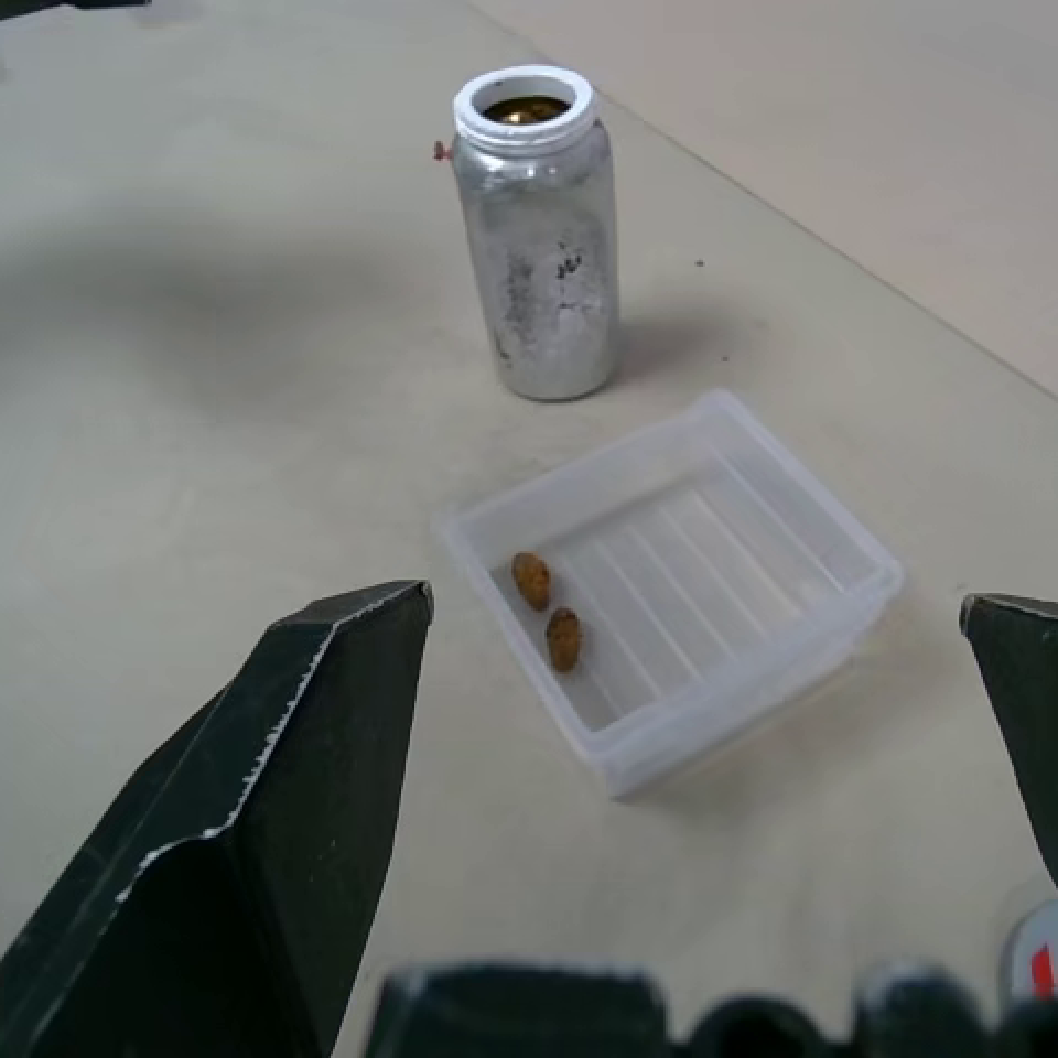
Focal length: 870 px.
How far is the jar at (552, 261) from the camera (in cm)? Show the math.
Real size ≈ 11.4 cm
Opposite edges: (514, 70), (580, 396)
Size in the image = √((580 − 514)² + (396 − 70)²) = 333 px
Depth = focal length × real size / size in the image = 870 × 11.4 / 333 = 29.8 cm
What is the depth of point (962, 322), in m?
0.361
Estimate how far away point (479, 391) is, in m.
0.344
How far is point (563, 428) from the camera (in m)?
0.330
